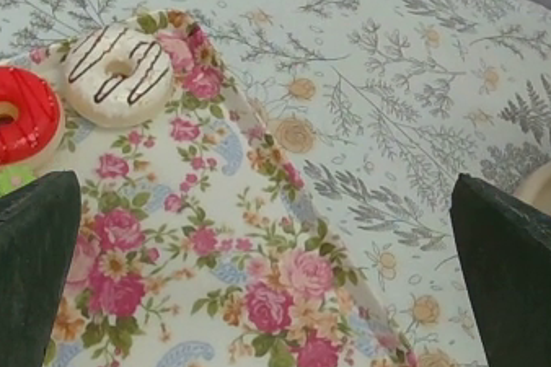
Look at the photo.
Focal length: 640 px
<question>Would the white donut at (116, 67) survive a crop that discards everything to the right of the gripper?</question>
<answer>yes</answer>
<question>Which way in the image would the white donut at (116, 67) need to slide to cover the red donut at (4, 114), left or right?</question>
<answer>left</answer>
<question>Suppose a toy car drives from the red donut at (4, 114) straight to the photo's left side. Does it have to cross the middle of the photo?</question>
<answer>no</answer>
